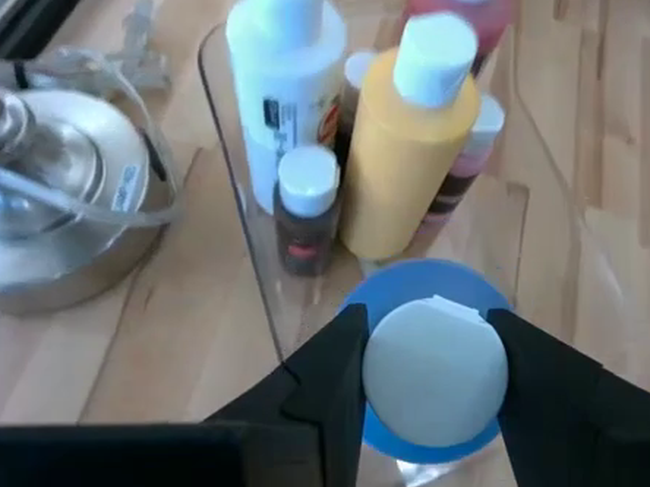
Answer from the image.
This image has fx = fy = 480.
From where the picture was taken, point [398, 328] is about 9.0 cm away.
The segment joining point [592, 364] and point [135, 290] has a length of 27.2 cm.
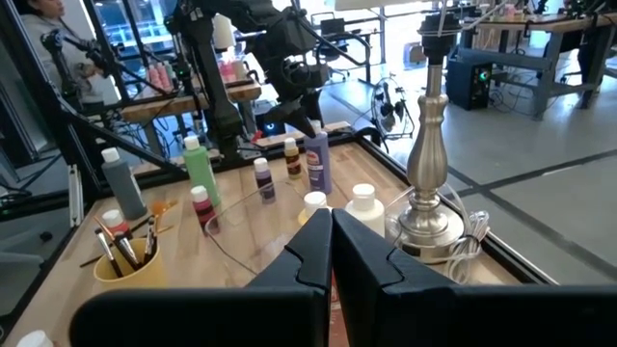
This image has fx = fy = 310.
From where the picture was taken, point [184, 66] is about 175.0 cm away.
The segment joining point [102, 22] and point [459, 52] has a length of 325.7 cm.
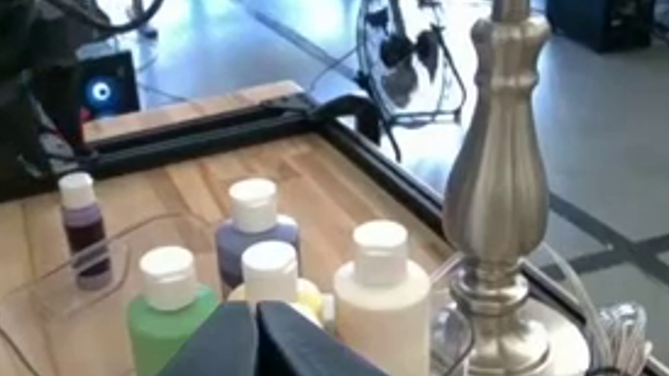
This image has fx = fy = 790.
From where the picture was taken, point [267, 69] is about 327.6 cm away.
The segment joining point [306, 45] and point [555, 308] has a length of 305.7 cm.
